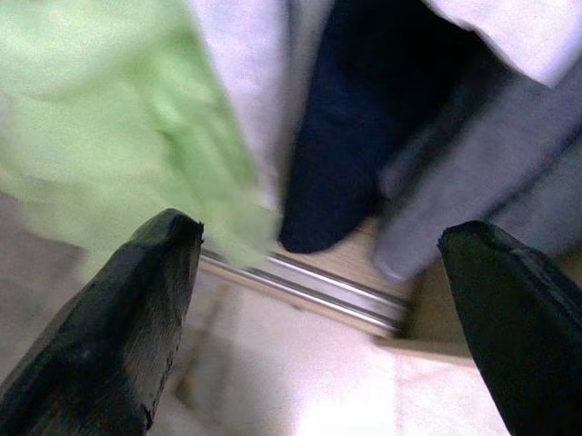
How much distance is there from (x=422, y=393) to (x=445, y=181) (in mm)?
525

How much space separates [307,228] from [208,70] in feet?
0.852

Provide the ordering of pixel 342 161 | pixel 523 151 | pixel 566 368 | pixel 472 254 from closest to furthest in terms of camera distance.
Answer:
1. pixel 566 368
2. pixel 472 254
3. pixel 523 151
4. pixel 342 161

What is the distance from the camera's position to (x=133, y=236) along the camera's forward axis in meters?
0.080

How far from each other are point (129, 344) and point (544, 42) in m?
0.141

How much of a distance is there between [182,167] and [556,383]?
26.1 centimetres

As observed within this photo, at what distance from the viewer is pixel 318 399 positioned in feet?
2.086

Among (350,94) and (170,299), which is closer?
(170,299)

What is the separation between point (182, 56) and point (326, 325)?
56.5 cm

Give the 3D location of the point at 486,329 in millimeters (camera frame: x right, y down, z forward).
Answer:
(43, 25, 81)

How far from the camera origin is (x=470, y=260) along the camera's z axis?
0.286 feet

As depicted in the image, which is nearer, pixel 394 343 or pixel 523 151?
pixel 523 151

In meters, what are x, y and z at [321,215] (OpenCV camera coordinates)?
(0.034, 0.001, 0.414)

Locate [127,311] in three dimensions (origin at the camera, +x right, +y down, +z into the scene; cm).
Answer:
(-2.7, 1.6, 6.0)

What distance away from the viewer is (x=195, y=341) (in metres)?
0.654

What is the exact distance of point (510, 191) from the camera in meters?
0.235

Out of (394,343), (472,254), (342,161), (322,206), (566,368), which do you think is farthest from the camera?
(394,343)

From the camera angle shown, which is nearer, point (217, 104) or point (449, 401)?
point (217, 104)

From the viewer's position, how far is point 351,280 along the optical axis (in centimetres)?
62.3

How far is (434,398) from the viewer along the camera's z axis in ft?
2.130

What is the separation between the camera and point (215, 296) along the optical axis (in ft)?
2.224

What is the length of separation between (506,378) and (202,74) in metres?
0.210

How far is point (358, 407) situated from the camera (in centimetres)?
63.6
